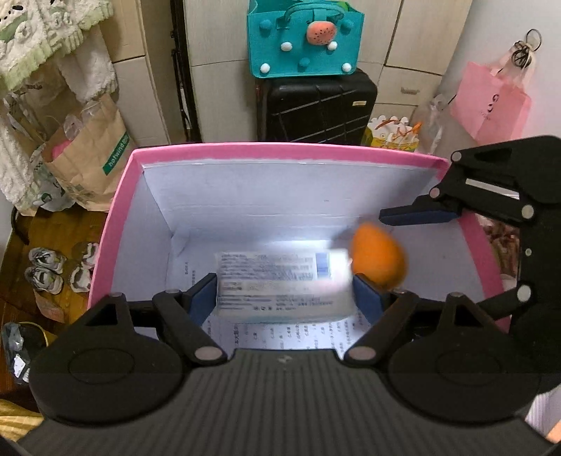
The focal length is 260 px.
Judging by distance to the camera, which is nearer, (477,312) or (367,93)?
(477,312)

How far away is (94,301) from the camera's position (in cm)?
8.2

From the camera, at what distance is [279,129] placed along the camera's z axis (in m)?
0.711

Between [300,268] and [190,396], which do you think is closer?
[190,396]

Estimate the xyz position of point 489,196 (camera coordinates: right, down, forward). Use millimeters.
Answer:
(103, -10, 100)

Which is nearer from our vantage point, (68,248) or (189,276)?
(189,276)

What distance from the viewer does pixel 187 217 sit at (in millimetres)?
179

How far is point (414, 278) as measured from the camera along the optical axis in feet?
0.587

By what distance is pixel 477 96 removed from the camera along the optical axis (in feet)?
2.148

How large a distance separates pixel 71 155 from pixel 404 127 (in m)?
1.250

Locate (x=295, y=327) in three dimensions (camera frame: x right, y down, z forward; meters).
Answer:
(0.009, 0.083, 0.183)

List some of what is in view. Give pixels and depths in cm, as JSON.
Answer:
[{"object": "pink bag", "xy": [491, 98], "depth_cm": 60.4}, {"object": "black suitcase", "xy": [315, 105], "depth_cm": 66.4}, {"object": "brown paper bag", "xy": [87, 154], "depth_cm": 60.4}, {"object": "white tissue pack", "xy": [280, 284], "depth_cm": 13.2}, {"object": "sponge", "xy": [378, 259], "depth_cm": 14.4}, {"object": "pink box", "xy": [280, 151], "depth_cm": 14.0}]

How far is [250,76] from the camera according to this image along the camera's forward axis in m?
0.760

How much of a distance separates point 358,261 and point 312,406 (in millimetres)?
117

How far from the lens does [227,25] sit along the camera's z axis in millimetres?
592

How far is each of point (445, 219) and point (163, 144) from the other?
1.131 m

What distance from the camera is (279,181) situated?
0.518 feet

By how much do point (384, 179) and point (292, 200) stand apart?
0.205 feet
